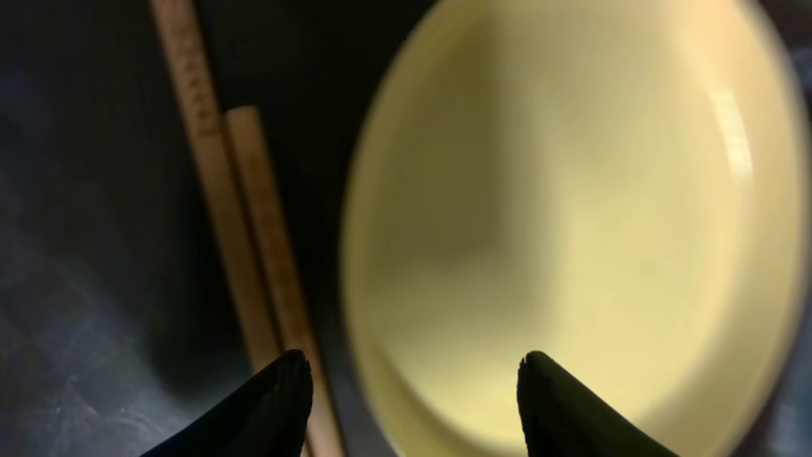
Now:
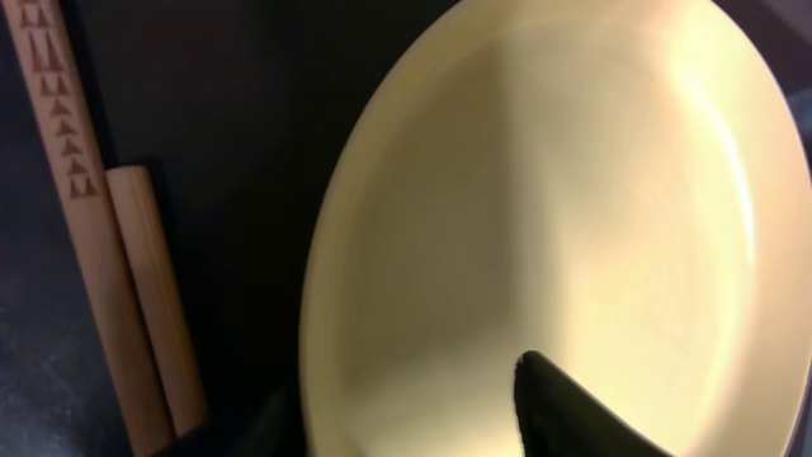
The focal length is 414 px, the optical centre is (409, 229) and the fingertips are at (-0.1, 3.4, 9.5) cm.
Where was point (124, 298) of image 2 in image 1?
[237, 218]
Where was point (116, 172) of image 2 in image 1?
[232, 112]
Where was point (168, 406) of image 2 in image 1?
[272, 303]
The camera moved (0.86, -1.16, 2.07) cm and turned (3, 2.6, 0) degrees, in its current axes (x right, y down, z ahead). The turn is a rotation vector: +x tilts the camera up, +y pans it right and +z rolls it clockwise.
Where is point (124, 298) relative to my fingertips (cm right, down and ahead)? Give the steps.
Match in image 1: (237, 218)
Lens distortion: small
With the camera's turn undone = (237, 218) rotated by (-3, -2.6, 0) degrees = (215, 240)
Parallax in x = 215 - 124 = 91 px
Pixels from centre = 215 - 409 = -194 px
Depth = (focal length × move right - pixels from centre × move ahead) / parallax = (414 × 0.86 - (-194) × 2.07) / 91 = (356.04 - (-401.58)) / 91 = 757.62 / 91 = 8.3 cm
Right of the camera = (x - centre x) × depth / focal length = (124 - 409) × 8.3 / 414 = -5.7 cm
Down from the camera = (y - centre y) × depth / focal length = (298 - 229) × 8.3 / 414 = 1.4 cm
Offset = (right, down, depth) - fingertips = (-5.7, 1.4, 8.3) - (-0.1, 3.4, 9.5) = (-5.6, -2.0, -1.2) cm
If I closed now, would that point be between the fingertips? no
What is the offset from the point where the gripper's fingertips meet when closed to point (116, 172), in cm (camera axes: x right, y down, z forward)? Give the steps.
Match in image 1: (232, 112)
Lens distortion: small
With the camera's turn undone = (232, 112) rotated by (-3, -2.6, 0) degrees = (212, 133)
Parallax in x = 212 - 116 = 96 px
Pixels from centre = 212 - 409 = -197 px
Depth = (focal length × move right - pixels from centre × move ahead) / parallax = (414 × 0.86 - (-197) × 2.07) / 96 = (356.04 - (-407.79)) / 96 = 763.83 / 96 = 8.0 cm
Right of the camera = (x - centre x) × depth / focal length = (116 - 409) × 8.0 / 414 = -5.7 cm
Down from the camera = (y - centre y) × depth / focal length = (172 - 229) × 8.0 / 414 = -1.1 cm
Offset = (right, down, depth) - fingertips = (-5.7, -1.1, 8.0) - (-0.1, 3.4, 9.5) = (-5.6, -4.5, -1.5) cm
If I closed now, would that point be between the fingertips? no
